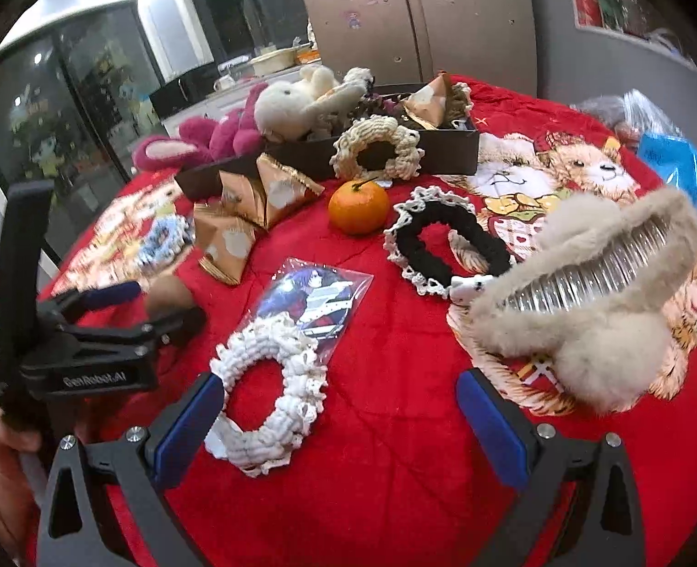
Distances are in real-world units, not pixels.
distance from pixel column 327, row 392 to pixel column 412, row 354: 42 mm
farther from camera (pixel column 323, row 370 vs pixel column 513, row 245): pixel column 513, row 245
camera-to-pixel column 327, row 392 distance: 119 mm
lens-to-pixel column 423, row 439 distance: 97 mm
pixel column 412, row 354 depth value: 123 mm
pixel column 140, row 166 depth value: 246 mm
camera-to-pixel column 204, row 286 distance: 185 mm
